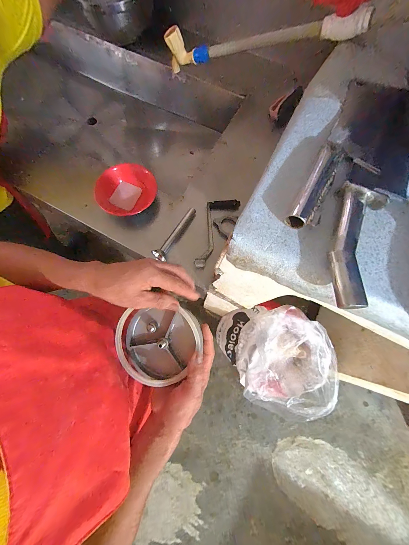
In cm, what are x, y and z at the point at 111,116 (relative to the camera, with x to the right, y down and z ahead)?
(-45.7, -76.7, 99.7)

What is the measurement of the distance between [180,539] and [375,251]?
159.2 centimetres

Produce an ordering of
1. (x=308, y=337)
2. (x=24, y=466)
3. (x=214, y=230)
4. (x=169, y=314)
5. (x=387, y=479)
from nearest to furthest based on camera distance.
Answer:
(x=24, y=466), (x=169, y=314), (x=214, y=230), (x=308, y=337), (x=387, y=479)

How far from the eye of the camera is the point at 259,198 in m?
0.280

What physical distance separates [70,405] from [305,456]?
1.472 m

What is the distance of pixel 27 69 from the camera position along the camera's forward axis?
2.667 feet

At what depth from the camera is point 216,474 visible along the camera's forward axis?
123.2 cm

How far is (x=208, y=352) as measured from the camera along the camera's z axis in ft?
1.227

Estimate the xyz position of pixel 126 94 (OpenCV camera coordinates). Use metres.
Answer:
(-0.347, -0.793, 0.898)

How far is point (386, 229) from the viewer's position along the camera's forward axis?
281 millimetres

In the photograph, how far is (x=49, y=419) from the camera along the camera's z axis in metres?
0.199

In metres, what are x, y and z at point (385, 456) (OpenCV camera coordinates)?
(0.922, 0.936, 1.278)

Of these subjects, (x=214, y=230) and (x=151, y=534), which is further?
(x=151, y=534)

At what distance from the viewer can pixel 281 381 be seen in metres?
0.981

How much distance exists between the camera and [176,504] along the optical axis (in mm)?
1179

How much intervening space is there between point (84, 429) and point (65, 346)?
8.8cm

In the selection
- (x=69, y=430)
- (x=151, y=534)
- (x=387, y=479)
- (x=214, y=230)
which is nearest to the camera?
(x=69, y=430)

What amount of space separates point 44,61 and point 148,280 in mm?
1160

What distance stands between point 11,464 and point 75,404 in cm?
6.2

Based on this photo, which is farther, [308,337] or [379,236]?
[308,337]

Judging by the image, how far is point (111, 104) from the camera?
3.136 feet

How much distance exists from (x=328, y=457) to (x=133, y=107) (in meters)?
1.974

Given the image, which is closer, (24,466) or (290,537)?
(24,466)
